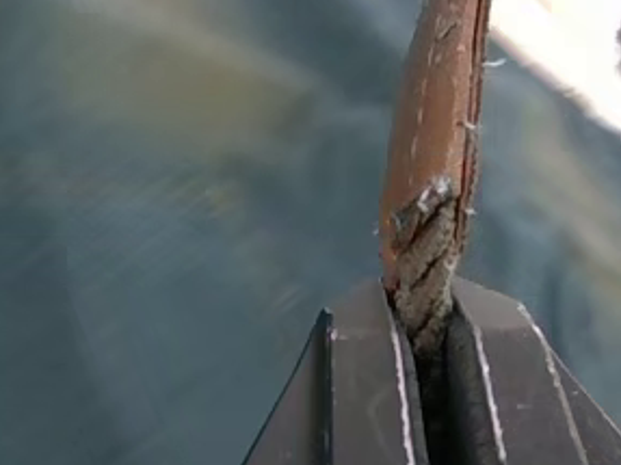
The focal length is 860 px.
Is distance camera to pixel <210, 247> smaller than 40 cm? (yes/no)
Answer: yes
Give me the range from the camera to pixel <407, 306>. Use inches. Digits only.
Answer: 3.2
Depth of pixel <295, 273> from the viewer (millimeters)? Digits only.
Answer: 255
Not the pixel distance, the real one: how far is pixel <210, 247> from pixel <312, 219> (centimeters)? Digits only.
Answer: 4.7
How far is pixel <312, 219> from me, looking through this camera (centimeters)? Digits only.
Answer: 27.4
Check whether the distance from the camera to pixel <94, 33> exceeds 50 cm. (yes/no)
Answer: no
